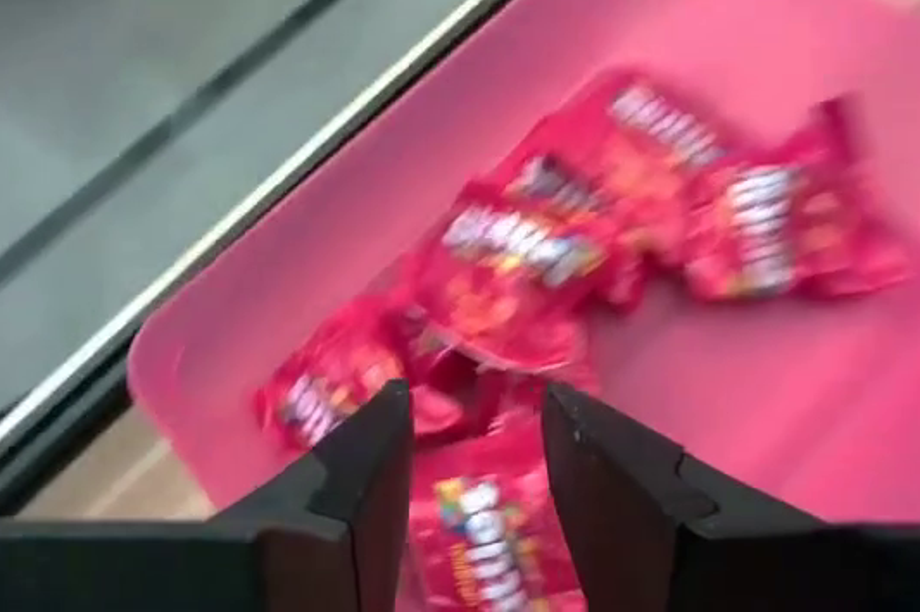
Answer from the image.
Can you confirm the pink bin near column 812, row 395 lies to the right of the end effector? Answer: Yes.
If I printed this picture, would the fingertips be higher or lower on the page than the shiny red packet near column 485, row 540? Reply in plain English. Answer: The fingertips are higher in the picture.
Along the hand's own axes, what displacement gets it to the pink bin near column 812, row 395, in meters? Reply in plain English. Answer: Move the gripper 0.127 m right, 0.042 m down and 0.079 m forward.
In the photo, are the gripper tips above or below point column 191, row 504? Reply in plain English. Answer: The gripper tips appear above point column 191, row 504 in the photo.
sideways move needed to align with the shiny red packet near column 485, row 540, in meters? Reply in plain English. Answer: About 0.008 m right, I think.
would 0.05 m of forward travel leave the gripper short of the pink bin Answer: Yes.
